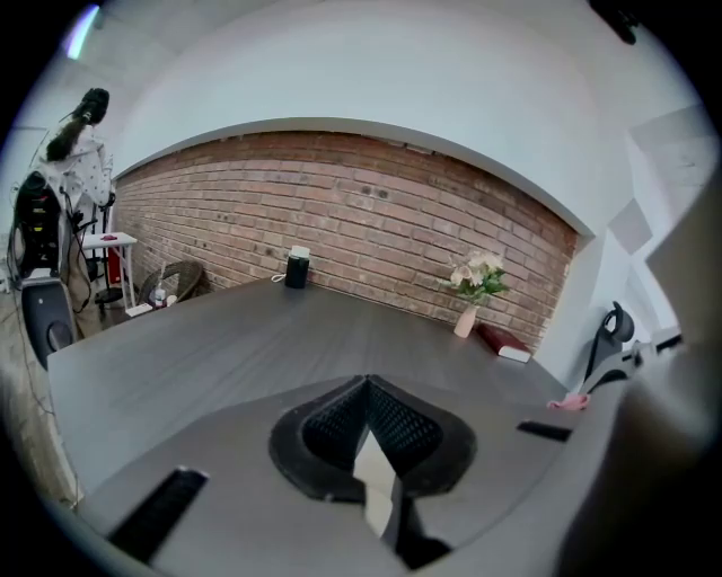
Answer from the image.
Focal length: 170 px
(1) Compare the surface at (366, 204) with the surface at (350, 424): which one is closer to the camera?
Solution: surface at (350, 424)
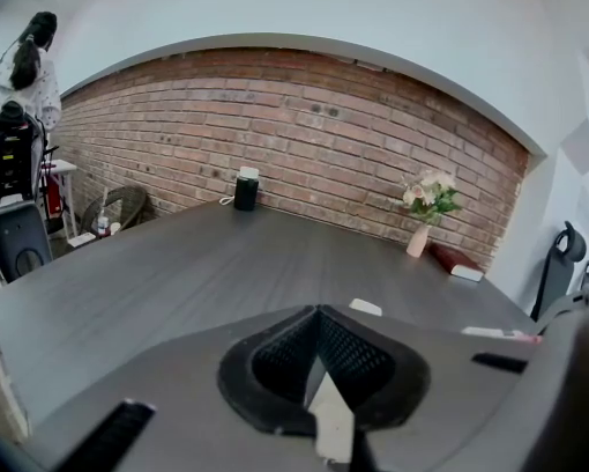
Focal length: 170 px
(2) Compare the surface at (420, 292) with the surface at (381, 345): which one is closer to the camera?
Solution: surface at (381, 345)
